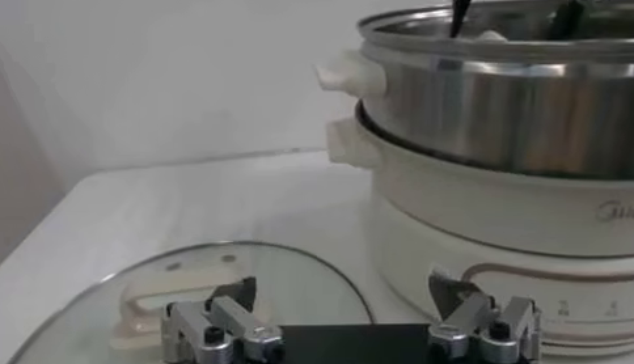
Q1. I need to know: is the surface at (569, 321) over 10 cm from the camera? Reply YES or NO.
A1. YES

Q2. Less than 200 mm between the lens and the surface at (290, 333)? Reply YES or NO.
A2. YES

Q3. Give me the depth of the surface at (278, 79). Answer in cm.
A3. 64.4 cm

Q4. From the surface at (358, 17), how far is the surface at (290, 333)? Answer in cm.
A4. 53.8 cm

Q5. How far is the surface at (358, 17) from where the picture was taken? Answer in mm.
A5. 614 mm

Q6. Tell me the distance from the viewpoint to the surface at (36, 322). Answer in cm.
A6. 37.7 cm

